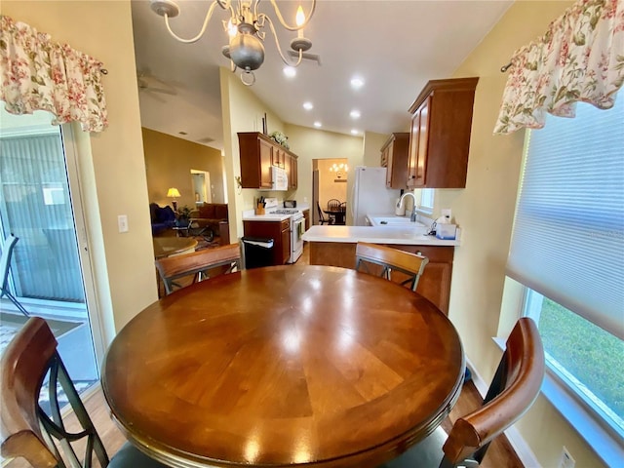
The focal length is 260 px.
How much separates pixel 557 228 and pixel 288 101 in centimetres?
438

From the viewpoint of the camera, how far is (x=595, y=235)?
1.02 meters

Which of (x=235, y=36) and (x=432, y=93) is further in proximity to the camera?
(x=432, y=93)

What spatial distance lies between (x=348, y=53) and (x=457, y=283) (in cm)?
234

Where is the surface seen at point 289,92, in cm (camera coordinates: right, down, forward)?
(-35, -220, 404)

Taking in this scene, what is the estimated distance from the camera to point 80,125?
1698 mm

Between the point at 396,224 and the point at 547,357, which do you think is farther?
the point at 396,224

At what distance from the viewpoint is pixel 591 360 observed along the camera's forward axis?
1.11m

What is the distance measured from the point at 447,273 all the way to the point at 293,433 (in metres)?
2.21

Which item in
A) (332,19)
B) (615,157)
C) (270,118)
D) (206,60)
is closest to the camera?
(615,157)

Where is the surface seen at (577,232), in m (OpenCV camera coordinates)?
(1.13, -0.01, 1.11)

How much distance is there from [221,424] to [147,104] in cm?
620

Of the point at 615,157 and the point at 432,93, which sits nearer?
the point at 615,157

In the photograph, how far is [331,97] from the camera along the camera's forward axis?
3869 mm

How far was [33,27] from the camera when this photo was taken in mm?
1369

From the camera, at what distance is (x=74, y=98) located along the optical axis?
5.03 feet

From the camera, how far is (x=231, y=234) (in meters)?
4.02

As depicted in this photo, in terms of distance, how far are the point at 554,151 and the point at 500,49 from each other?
0.95 meters

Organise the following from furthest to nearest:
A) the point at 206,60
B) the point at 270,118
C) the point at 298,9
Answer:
1. the point at 270,118
2. the point at 206,60
3. the point at 298,9

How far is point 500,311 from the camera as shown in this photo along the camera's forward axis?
1649mm

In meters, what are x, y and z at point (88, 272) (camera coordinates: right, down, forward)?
(-1.58, 0.27, 1.84)

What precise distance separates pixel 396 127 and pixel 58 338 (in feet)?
18.0

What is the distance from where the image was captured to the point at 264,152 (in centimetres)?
421
